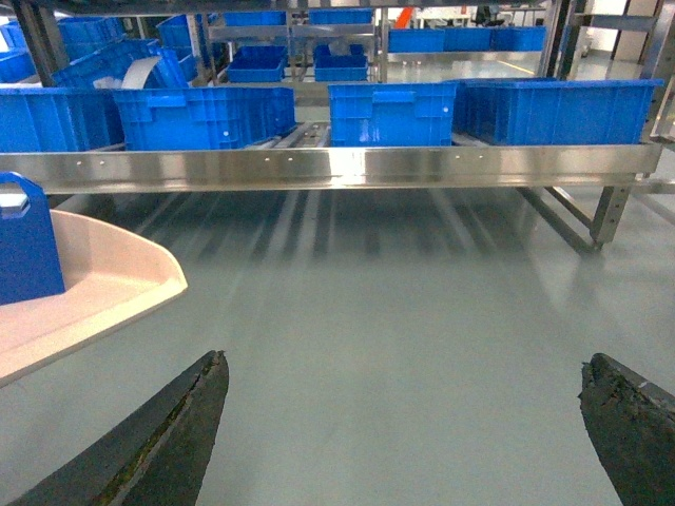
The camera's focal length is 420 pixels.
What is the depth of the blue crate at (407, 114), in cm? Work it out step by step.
Real size ≈ 29.6 cm
Endpoints: (331, 116), (452, 113)
Size in pixels = sqrt((452 - 331)^2 + (116 - 113)^2) = 121 px
Distance from the camera = focal length * real size / size in pixels = 420 * 29.6 / 121 = 102.7 cm
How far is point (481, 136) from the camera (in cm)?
127.2
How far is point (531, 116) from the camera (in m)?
1.017
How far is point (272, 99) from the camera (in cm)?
140.3
